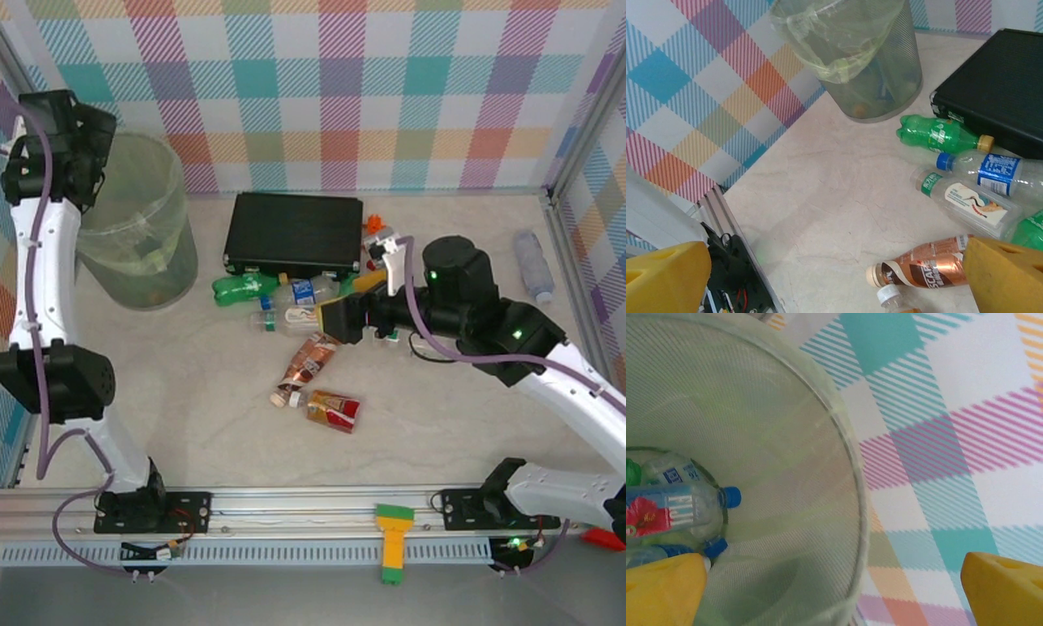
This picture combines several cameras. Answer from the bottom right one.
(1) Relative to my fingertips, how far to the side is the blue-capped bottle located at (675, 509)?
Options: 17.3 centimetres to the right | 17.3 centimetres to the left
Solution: 17.3 centimetres to the left
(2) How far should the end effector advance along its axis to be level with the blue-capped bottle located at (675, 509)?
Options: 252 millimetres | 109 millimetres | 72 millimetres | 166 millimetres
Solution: 166 millimetres
